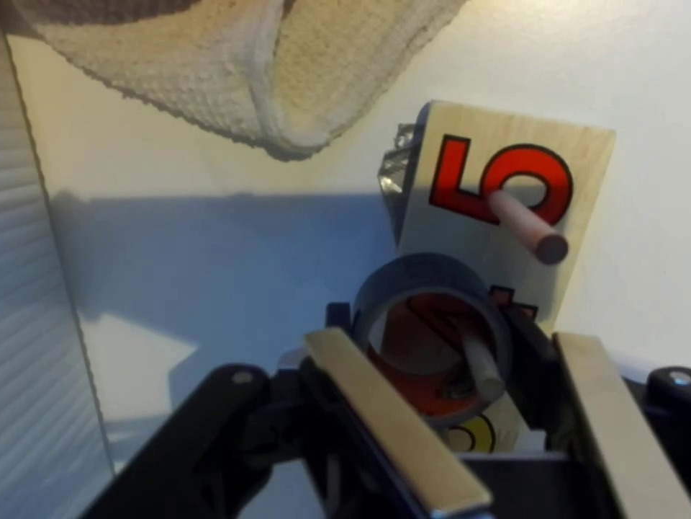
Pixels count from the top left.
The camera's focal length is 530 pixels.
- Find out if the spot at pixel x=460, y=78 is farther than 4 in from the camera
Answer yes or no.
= yes
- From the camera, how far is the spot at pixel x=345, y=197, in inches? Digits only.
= 7.0
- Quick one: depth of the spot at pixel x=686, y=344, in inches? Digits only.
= 7.2
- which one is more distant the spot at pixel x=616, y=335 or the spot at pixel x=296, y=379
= spot at pixel x=616, y=335
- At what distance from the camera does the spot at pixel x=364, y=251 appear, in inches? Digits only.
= 7.2
